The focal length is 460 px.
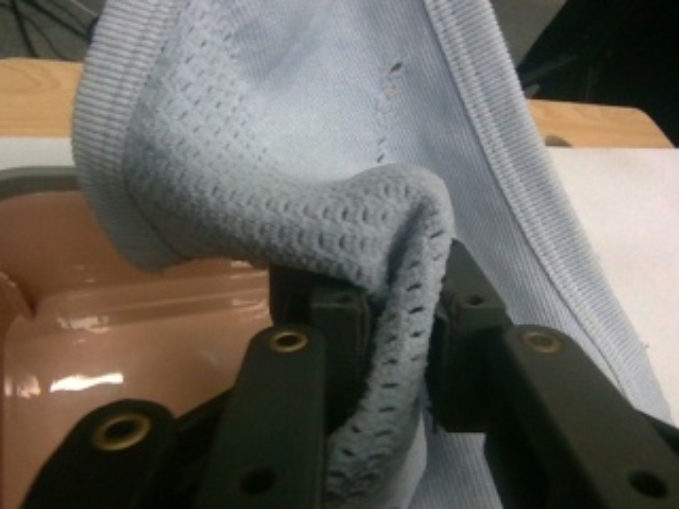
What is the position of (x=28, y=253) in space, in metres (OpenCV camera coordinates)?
(-0.136, -0.001, 0.202)

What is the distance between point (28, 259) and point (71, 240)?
0.063ft

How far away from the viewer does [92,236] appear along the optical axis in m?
0.21

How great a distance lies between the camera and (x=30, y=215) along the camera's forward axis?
0.614 ft

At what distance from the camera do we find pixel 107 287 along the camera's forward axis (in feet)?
0.80

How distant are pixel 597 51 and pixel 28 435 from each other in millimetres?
1657

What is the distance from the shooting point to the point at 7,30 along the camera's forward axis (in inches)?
44.29

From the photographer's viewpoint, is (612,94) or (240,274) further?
(612,94)

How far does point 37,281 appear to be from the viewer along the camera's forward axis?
0.715 ft

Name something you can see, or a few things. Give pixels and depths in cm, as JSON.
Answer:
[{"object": "pink tray", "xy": [54, 319], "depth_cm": 23.2}]

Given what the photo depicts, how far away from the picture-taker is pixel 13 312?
219mm

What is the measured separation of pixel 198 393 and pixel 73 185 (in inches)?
4.66

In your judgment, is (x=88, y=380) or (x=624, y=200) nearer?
(x=88, y=380)

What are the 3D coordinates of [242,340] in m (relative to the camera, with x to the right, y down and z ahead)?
(-0.055, 0.049, 0.261)

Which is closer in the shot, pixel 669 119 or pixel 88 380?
pixel 88 380

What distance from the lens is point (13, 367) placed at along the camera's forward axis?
0.22 m

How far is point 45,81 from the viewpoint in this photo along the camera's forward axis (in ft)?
1.10

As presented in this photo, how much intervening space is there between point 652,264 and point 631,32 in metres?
1.22
